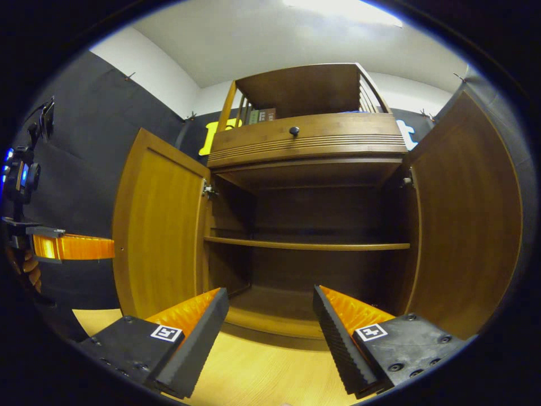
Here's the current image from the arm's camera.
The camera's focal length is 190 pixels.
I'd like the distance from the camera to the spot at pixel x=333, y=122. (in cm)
42.3 centimeters.
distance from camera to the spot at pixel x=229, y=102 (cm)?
65.4 centimeters.
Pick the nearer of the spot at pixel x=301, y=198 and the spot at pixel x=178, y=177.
The spot at pixel x=178, y=177.
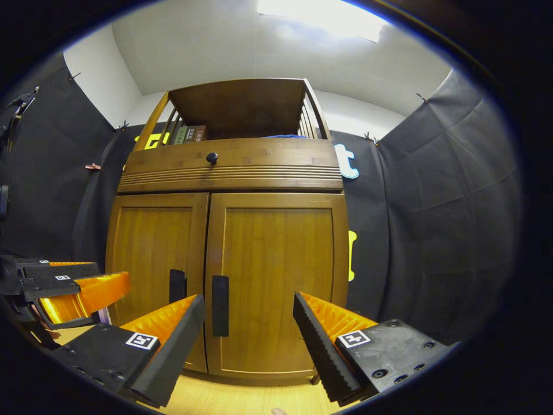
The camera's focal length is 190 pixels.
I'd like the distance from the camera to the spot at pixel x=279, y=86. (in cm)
60.1 centimeters.
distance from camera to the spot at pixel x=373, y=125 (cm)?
174.5 centimeters.
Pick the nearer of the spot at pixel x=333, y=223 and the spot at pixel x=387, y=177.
The spot at pixel x=333, y=223.
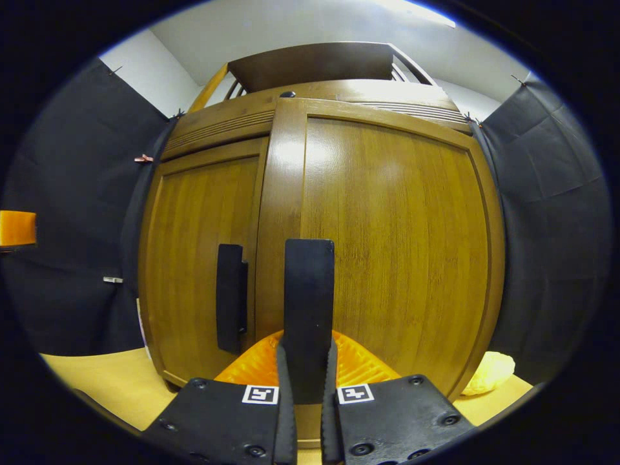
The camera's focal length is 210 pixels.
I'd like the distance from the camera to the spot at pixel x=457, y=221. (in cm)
18.2 centimeters.
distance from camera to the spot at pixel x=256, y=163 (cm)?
26.9 centimeters.
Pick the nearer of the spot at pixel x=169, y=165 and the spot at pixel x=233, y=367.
The spot at pixel x=233, y=367.
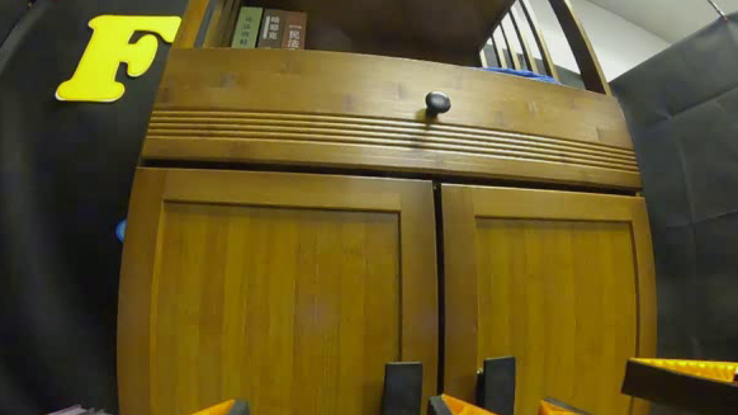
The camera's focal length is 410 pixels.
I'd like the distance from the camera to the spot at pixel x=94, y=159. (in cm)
72.5 centimeters.
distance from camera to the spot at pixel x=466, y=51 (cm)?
96.5 centimeters.
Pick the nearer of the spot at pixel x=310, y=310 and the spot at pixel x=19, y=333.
The spot at pixel x=310, y=310.
